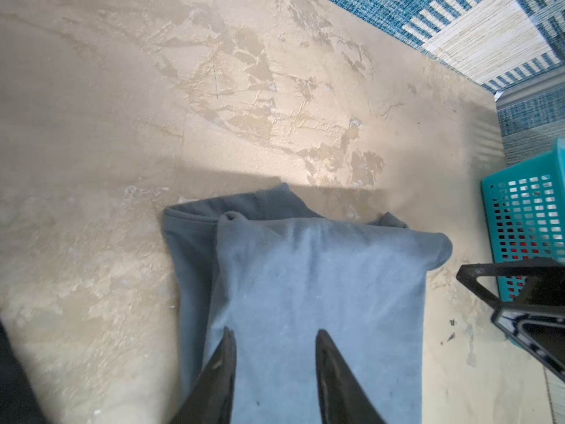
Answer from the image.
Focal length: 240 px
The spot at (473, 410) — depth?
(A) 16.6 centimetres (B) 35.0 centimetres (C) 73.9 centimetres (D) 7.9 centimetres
B

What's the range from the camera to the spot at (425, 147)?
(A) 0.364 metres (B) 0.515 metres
A

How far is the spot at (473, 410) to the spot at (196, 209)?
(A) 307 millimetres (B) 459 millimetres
B

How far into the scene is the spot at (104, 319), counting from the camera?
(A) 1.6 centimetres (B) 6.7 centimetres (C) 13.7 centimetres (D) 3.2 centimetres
C

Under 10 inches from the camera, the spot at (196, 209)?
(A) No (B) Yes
B

